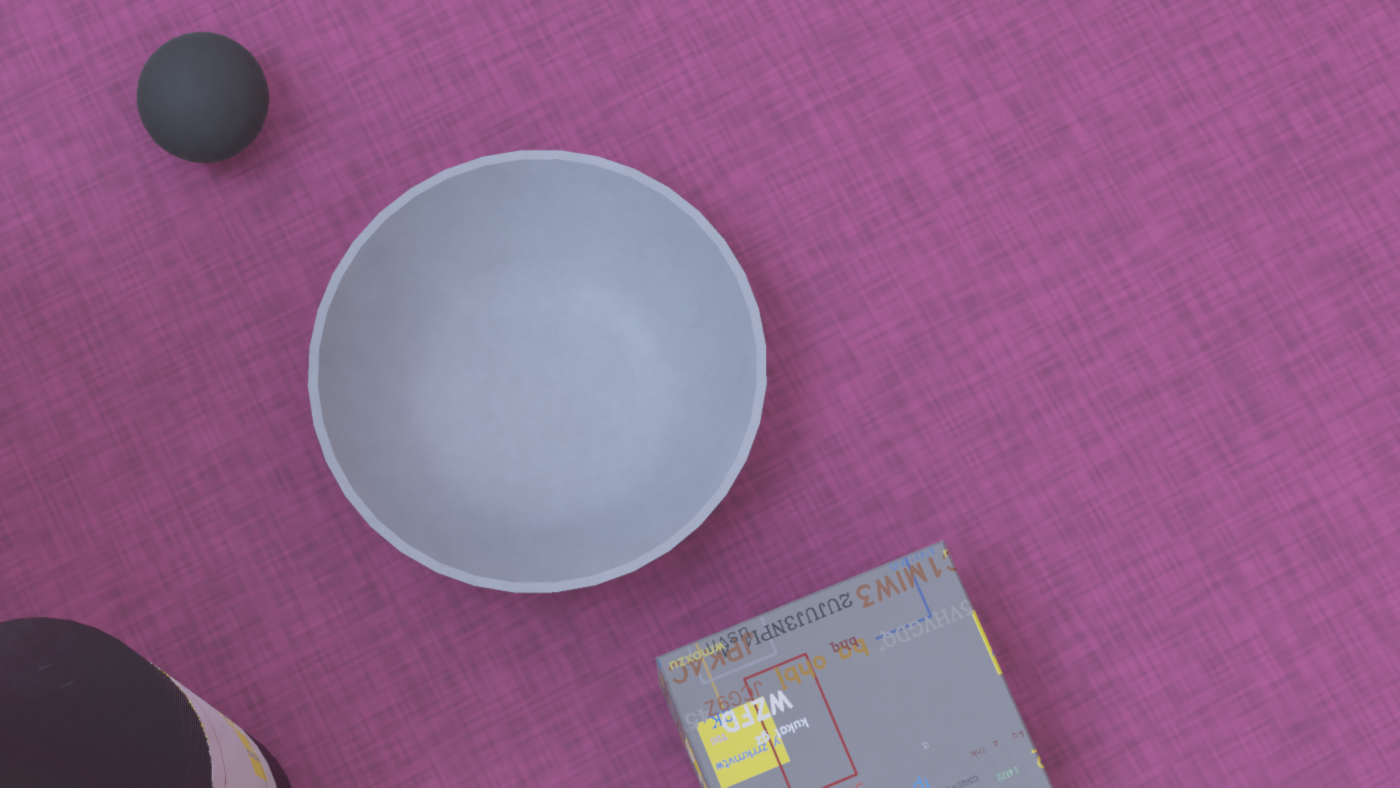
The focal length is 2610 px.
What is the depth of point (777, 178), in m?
0.87
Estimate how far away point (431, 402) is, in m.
0.85
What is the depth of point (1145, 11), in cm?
88.5
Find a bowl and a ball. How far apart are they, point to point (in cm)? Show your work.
Bowl: at (537, 371), depth ~ 84.9 cm
Ball: at (202, 97), depth ~ 83.4 cm
Difference across the image ~ 13.7 cm
Depth difference = 84.9 - 83.4 = 1.5 cm
Distance = sqrt(difference across the image**2 + depth difference**2) = sqrt(13.7**2 + 1.5**2) = 13.8 cm
